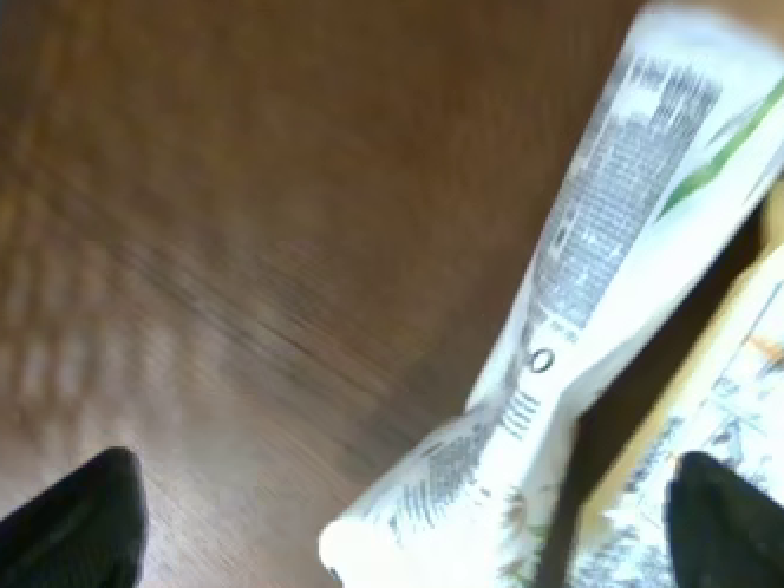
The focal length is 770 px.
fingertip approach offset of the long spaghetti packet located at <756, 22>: 9.9cm
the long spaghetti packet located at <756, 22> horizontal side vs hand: right
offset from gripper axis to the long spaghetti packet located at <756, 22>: right: 7.8cm; up: 3.9cm
